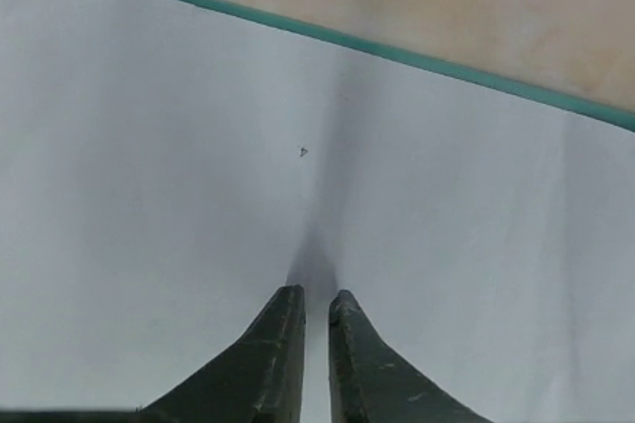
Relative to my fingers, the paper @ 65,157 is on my left.
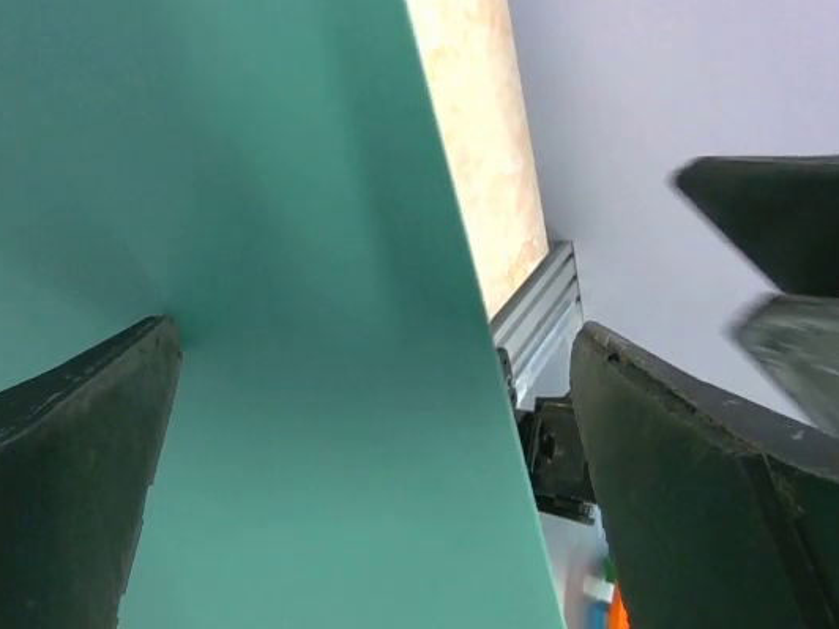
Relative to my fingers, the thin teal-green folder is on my left.
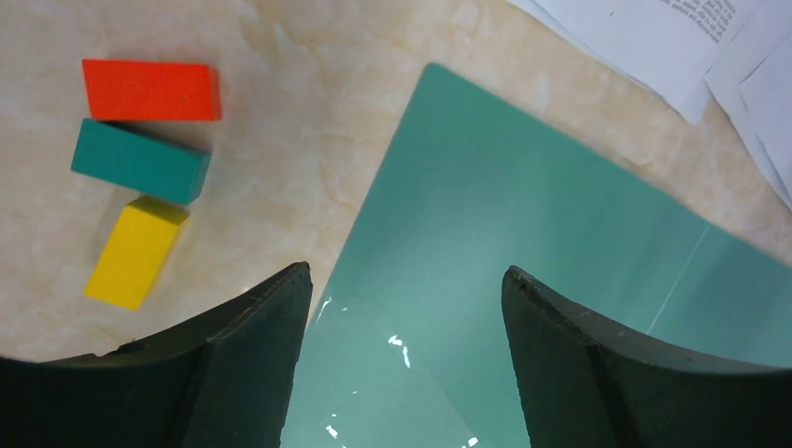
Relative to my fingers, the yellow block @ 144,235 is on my left.
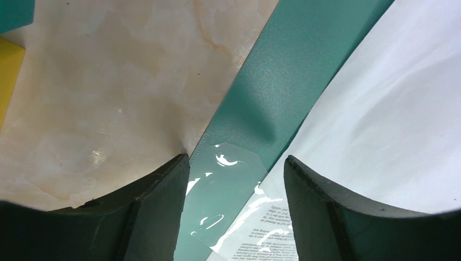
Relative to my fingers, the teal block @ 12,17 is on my left.
